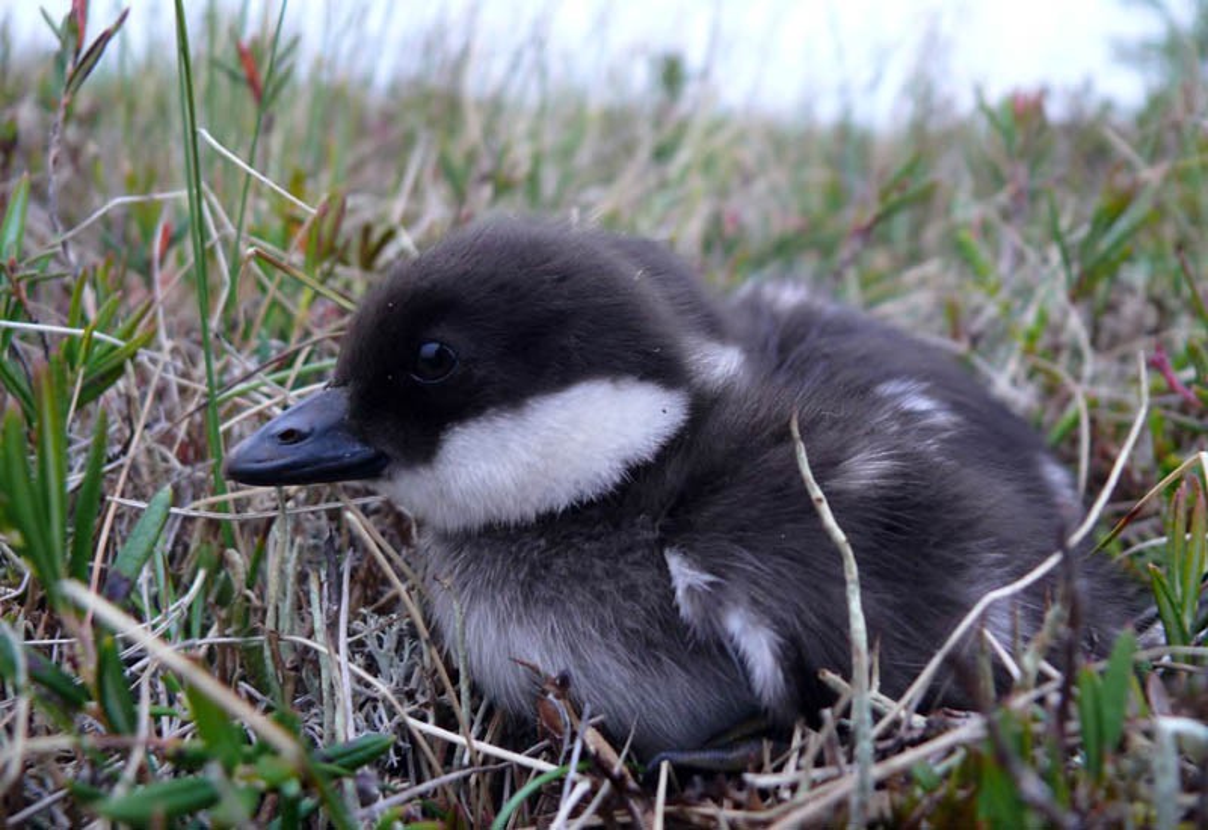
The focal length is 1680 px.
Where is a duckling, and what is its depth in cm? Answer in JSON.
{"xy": [674, 480], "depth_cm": 17.5}
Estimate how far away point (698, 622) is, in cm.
16.5
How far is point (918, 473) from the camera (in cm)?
17.1
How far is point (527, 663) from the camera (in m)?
0.172
